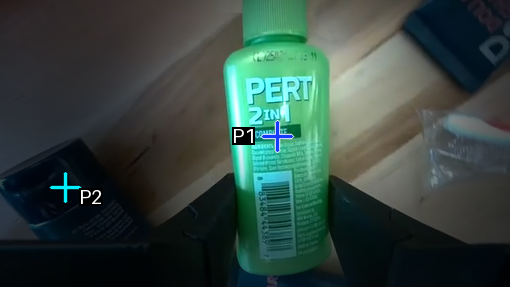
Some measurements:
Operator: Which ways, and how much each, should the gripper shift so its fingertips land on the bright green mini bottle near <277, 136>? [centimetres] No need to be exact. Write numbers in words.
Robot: Zero centimetres to the left, three centimetres up, two centimetres back.
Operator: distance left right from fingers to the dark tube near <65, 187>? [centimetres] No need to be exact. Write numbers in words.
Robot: Seven centimetres to the left.
